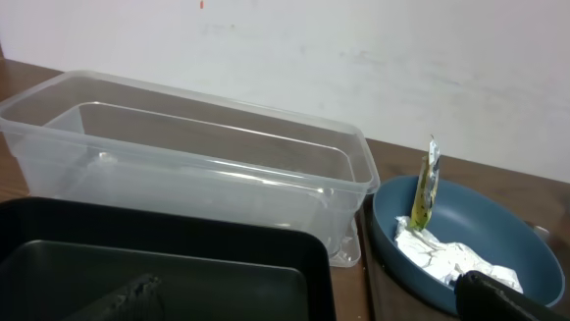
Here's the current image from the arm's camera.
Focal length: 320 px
Q: left or right: the green-yellow wrapper position relative to gripper in the image?
A: right
Q: Toward which side of the picture must the dark blue plate near [470, 221] be pushed to come into line with the gripper?
A: left
Q: Need to move the gripper away from the white tissue — which way sideways should it go?
A: left
